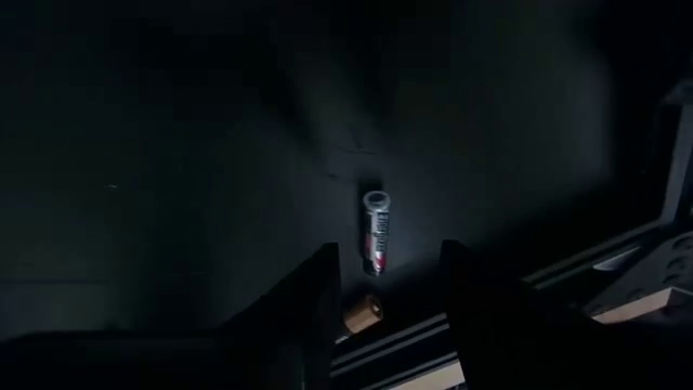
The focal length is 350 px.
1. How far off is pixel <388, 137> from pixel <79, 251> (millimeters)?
approximately 121 mm
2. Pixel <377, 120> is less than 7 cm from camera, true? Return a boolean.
false
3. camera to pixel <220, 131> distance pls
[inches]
approximately 4 in
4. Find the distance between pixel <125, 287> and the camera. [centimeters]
approximately 15 cm
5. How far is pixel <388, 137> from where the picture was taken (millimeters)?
approximately 118 mm
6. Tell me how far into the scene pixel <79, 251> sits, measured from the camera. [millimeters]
approximately 128 mm
